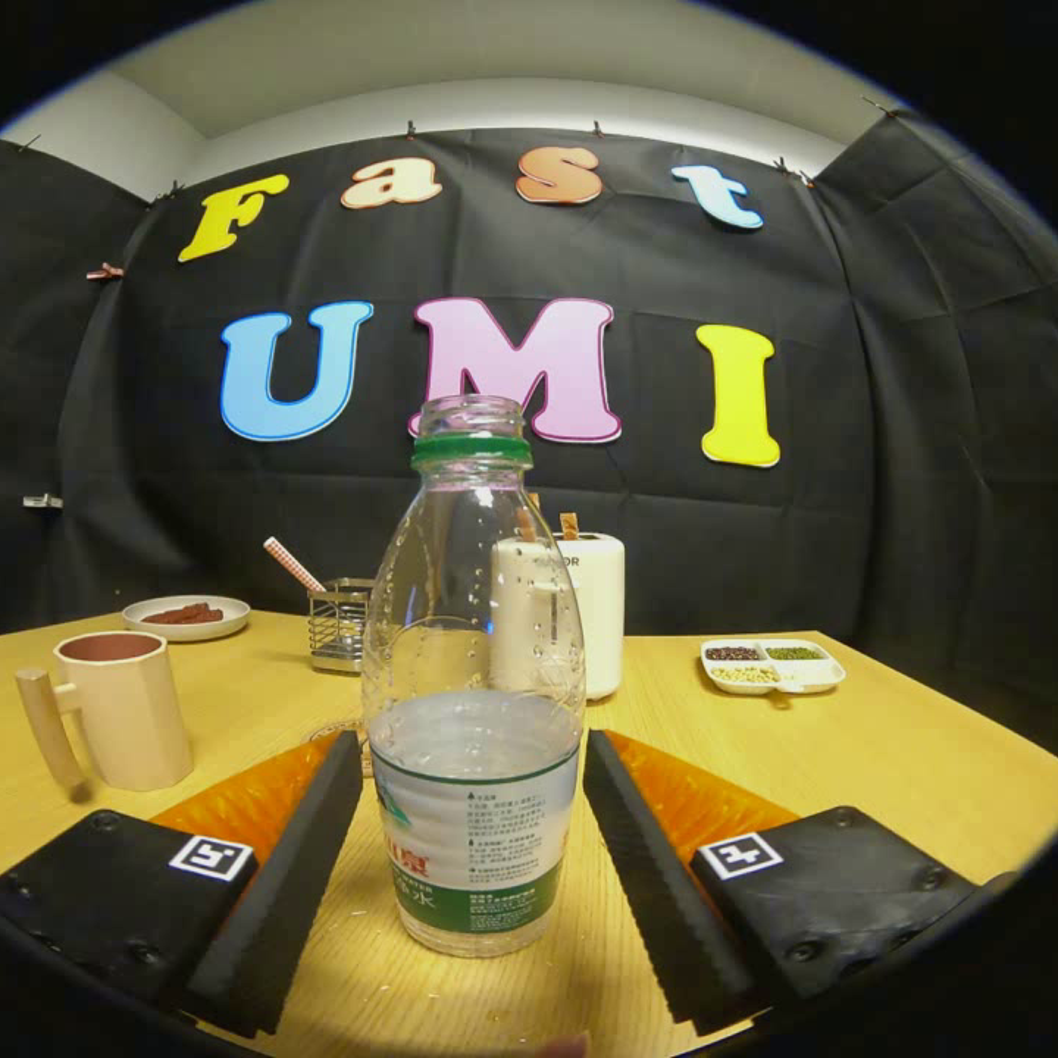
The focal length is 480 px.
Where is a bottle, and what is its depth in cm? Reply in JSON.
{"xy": [473, 688], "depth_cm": 11.2}
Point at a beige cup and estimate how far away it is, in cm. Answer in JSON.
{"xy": [115, 663], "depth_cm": 21.7}
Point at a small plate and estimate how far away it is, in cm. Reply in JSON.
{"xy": [180, 634], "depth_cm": 55.8}
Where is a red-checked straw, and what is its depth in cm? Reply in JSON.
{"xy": [271, 545], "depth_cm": 45.6}
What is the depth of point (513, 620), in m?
0.116
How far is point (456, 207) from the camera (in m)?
0.751
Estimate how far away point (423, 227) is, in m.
0.760
